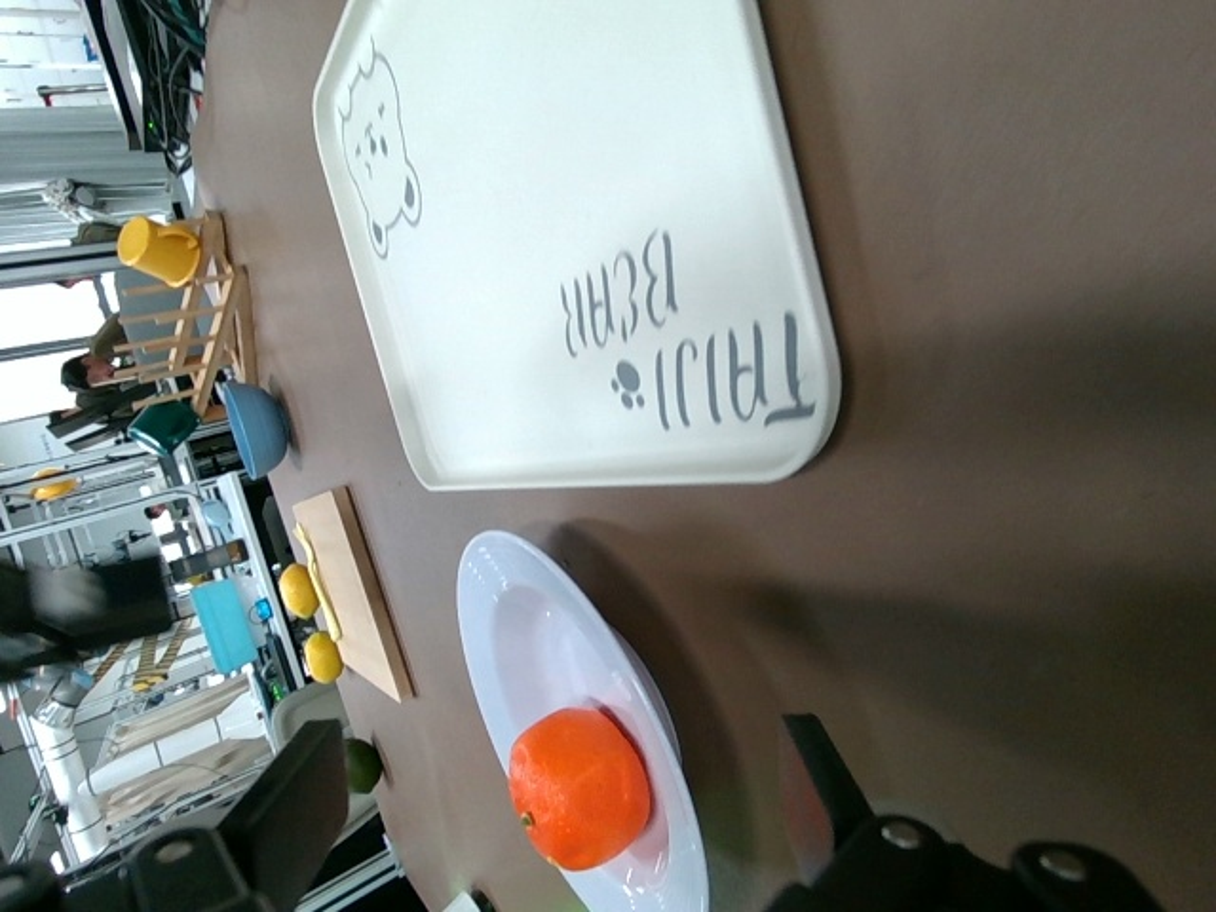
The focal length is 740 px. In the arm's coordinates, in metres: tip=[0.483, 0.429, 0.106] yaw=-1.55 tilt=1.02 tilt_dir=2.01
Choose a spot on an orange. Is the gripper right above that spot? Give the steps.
Orange: pixel (576, 778)
Spot straight below the gripper: (869, 568)
Gap right in the image ≈ -0.098 m
Gap up in the image ≈ -0.156 m
Image right, in the arm's axes = (cos(yaw), sin(yaw)) = (cos(-1.55), sin(-1.55)) = (0.021, -1.000)
Image up, in the arm's axes = (-sin(yaw), cos(yaw)) = (1.000, 0.021)
Move = gap right · image right + gap up · image up = -0.098 · (0.021, -1.000) + (-0.156) · (1.000, 0.021) = (-0.158, 0.095) m
New position = tip + move = (0.483, 0.429) + (-0.158, 0.095) = (0.325, 0.524) m
Distance to move = √((-0.158)² + 0.095²) = 0.184 m
Lined up (within 0.02 m)? 0.184 ≥ 0.02, so no
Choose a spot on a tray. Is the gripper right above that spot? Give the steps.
Tray: pixel (563, 181)
Spot straight below the gripper: (869, 568)
Gap right in the image ≈ -0.156 m
Gap up in the image ≈ 0.094 m
Image right, in the arm's axes = (cos(yaw), sin(yaw)) = (cos(-1.55), sin(-1.55)) = (0.021, -1.000)
Image up, in the arm's axes = (-sin(yaw), cos(yaw)) = (1.000, 0.021)
Move = gap right · image right + gap up · image up = -0.156 · (0.021, -1.000) + 0.094 · (1.000, 0.021) = (0.091, 0.158) m
New position = tip + move = (0.483, 0.429) + (0.091, 0.158) = (0.574, 0.587) m
Distance to move = √(0.091² + 0.158²) = 0.182 m
Lined up (within 0.02 m)? 0.182 ≥ 0.02, so no
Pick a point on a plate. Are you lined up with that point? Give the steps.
Plate: pixel (542, 654)
Spot straight below the gripper: (869, 568)
Gap right in the image ≈ -0.181 m
Gap up in the image ≈ -0.158 m
Image right, in the arm's axes = (cos(yaw), sin(yaw)) = (cos(-1.55), sin(-1.55)) = (0.021, -1.000)
Image up, in the arm's axes = (-sin(yaw), cos(yaw)) = (1.000, 0.021)
Move = gap right · image right + gap up · image up = -0.181 · (0.021, -1.000) + (-0.158) · (1.000, 0.021) = (-0.162, 0.178) m
New position = tip + move = (0.483, 0.429) + (-0.162, 0.178) = (0.321, 0.607) m
Distance to move = √((-0.162)² + 0.178²) = 0.241 m
Lined up (within 0.02 m)? 0.241 ≥ 0.02, so no
